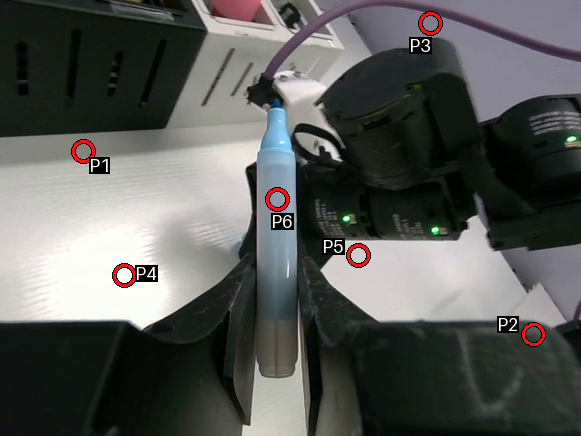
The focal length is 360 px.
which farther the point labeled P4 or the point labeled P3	The point labeled P3.
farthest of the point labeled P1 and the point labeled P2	The point labeled P1.
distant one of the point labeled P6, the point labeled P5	The point labeled P5.
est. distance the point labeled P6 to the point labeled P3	0.785 meters.
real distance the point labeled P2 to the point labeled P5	0.416 meters.
